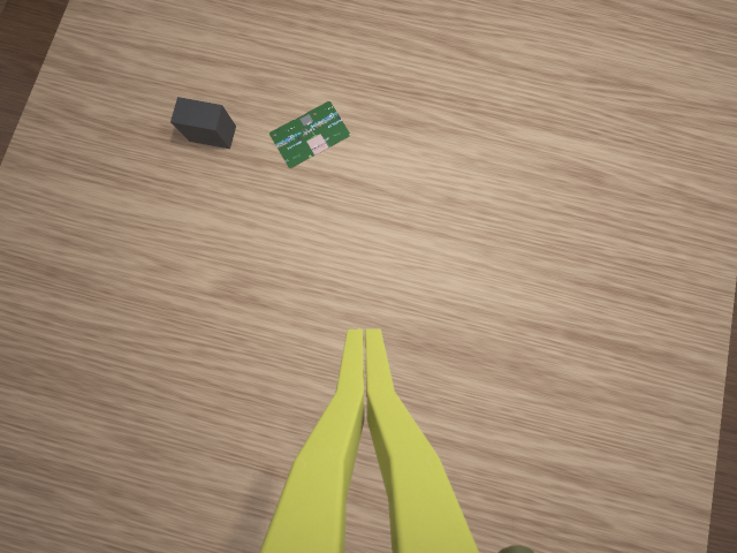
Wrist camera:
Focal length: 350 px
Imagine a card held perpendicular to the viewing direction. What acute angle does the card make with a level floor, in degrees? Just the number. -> 8
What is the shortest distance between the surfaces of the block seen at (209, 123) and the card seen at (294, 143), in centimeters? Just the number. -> 4.2
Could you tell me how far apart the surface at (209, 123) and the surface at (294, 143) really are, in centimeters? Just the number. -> 9.5
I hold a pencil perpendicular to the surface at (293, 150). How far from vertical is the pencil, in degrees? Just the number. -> 0
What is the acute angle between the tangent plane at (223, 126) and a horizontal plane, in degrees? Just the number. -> 90
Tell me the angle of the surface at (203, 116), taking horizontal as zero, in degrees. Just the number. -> 0
